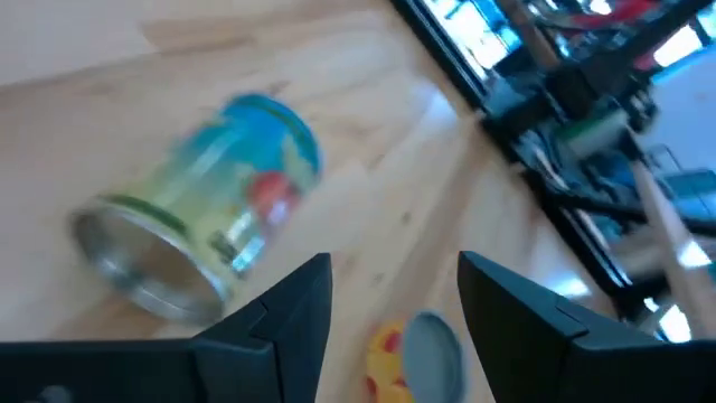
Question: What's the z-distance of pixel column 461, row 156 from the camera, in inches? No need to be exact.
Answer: ~19 in

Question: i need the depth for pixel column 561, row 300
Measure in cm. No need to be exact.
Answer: ~7 cm

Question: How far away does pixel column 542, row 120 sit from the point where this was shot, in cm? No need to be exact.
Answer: ~56 cm

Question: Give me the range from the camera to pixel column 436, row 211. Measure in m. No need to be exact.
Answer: ~0.37 m

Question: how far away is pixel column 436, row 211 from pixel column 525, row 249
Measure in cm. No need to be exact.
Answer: ~19 cm

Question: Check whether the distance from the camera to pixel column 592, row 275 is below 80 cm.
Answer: yes

